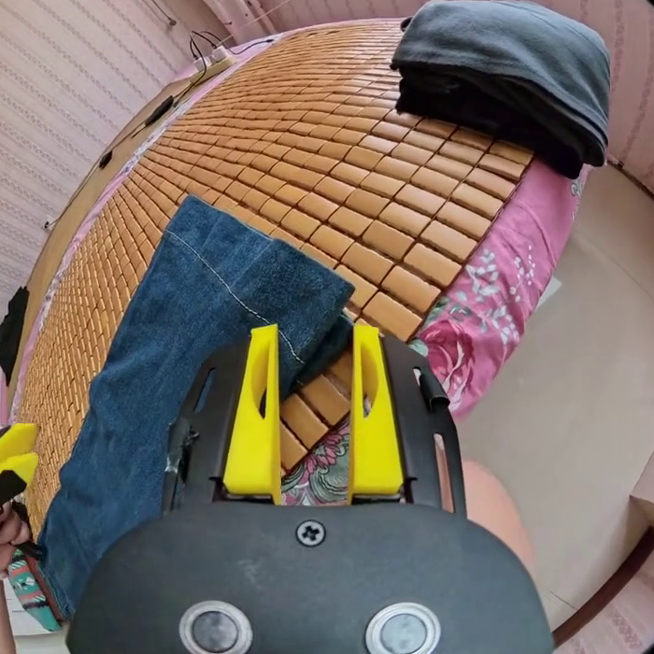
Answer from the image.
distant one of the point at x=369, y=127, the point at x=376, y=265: The point at x=369, y=127
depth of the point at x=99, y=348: 0.334 m
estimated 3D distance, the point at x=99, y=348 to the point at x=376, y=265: 0.446 m
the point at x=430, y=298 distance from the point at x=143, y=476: 0.346 m
